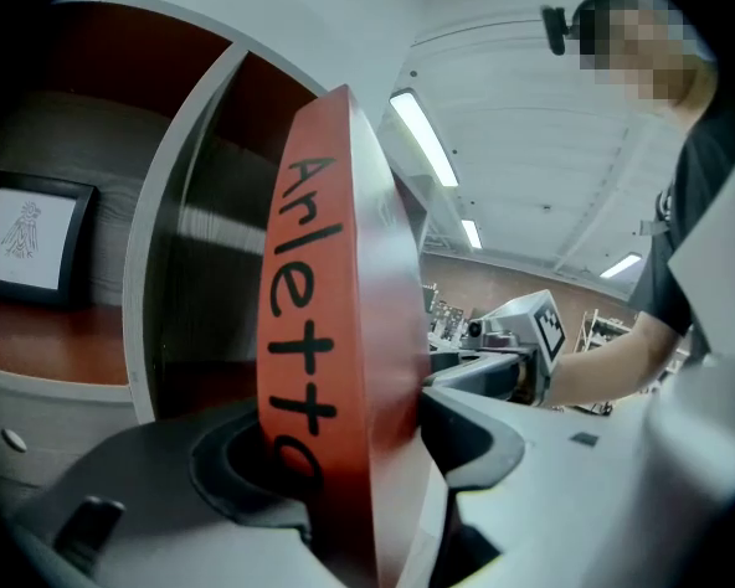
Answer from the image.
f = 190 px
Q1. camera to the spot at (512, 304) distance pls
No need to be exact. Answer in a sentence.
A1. The spot at (512, 304) sits 18 cm from the camera.

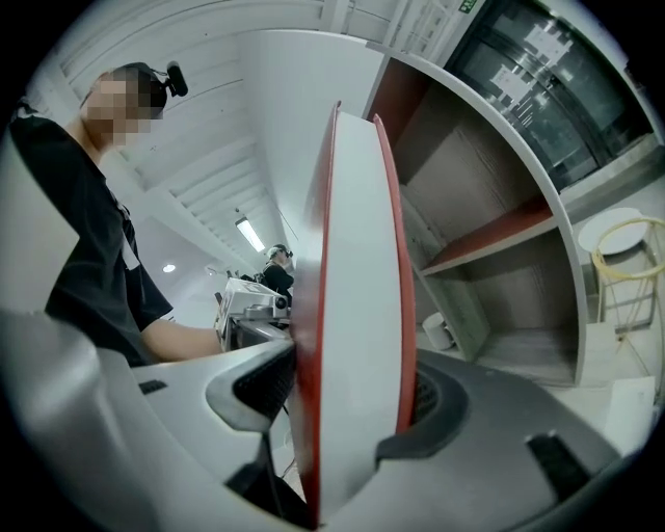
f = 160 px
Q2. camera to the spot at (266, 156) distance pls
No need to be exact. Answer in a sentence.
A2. The spot at (266, 156) sits 129 cm from the camera.

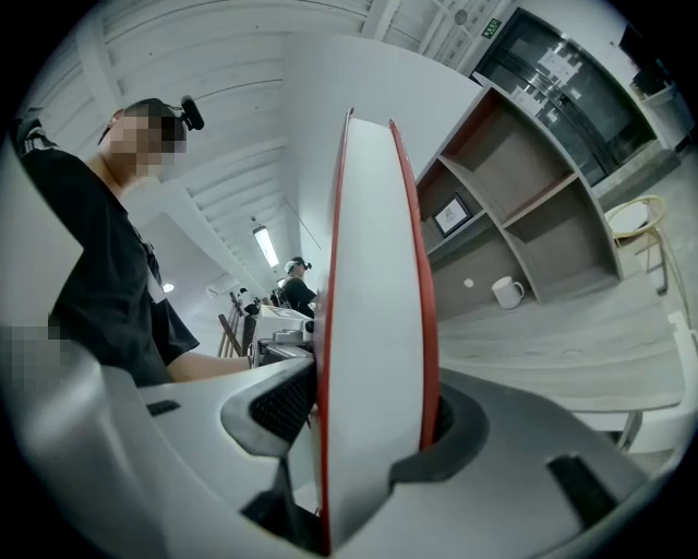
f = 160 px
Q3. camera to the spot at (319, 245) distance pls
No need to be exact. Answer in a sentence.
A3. The spot at (319, 245) sits 214 cm from the camera.

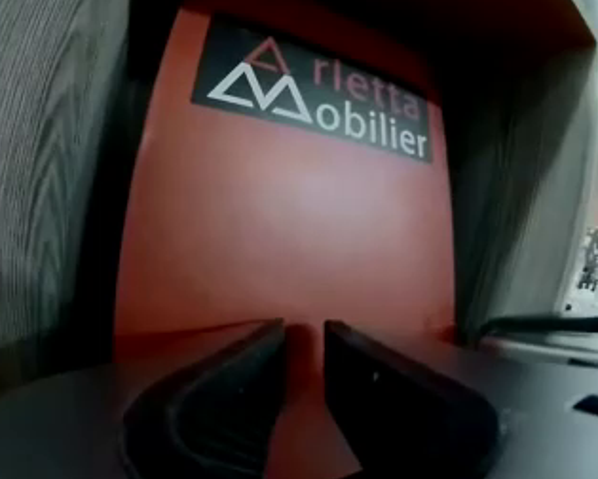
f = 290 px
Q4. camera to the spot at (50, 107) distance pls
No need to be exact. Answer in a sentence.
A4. The spot at (50, 107) sits 6 cm from the camera.

